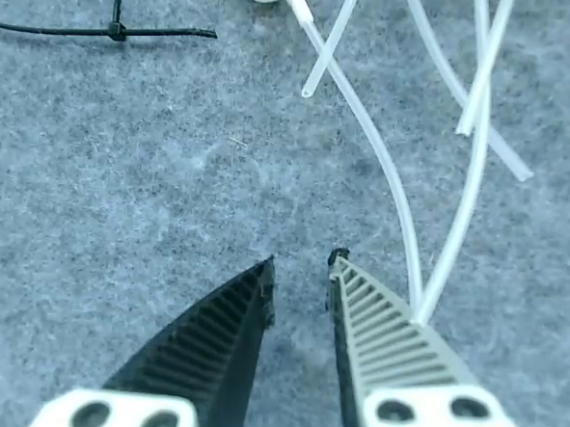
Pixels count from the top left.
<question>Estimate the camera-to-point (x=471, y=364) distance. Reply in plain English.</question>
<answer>0.122 meters, roughly.</answer>
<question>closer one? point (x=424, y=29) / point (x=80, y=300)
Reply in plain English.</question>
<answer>Closer: point (x=424, y=29)</answer>
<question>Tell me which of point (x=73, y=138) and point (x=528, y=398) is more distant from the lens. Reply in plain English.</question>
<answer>The more distant is point (x=73, y=138).</answer>
